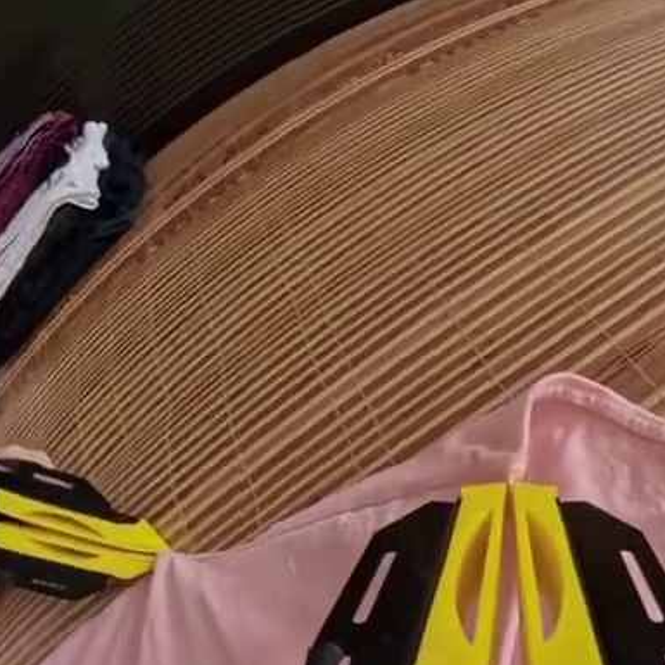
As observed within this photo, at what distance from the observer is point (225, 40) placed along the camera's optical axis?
92.6 cm

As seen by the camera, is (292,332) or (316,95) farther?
(316,95)

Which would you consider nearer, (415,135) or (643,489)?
(643,489)

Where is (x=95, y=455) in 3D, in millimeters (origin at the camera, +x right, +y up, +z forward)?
(-234, -103, 451)

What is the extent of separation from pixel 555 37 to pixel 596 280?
0.361 meters

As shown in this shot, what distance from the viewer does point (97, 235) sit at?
0.688 m

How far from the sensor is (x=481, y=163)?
366mm

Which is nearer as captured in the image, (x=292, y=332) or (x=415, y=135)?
(x=292, y=332)

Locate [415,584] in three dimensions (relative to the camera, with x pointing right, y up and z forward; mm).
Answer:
(13, -44, 78)

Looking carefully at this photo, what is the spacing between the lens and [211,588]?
27.8cm

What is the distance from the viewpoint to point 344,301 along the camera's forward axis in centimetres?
35.8

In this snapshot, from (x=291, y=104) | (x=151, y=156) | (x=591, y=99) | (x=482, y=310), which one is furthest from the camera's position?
(x=151, y=156)

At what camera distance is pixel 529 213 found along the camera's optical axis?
1.007 ft

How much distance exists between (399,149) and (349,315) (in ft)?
0.602

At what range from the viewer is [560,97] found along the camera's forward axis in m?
0.371

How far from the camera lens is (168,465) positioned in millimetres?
373

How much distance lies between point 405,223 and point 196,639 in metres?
0.319

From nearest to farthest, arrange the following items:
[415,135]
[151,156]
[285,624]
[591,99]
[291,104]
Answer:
[285,624]
[591,99]
[415,135]
[291,104]
[151,156]

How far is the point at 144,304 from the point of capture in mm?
542

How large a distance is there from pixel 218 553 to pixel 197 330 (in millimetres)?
213

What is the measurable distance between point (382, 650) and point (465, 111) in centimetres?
45.2

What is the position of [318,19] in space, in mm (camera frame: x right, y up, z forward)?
(-75, 630, 927)

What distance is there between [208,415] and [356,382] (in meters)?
0.133
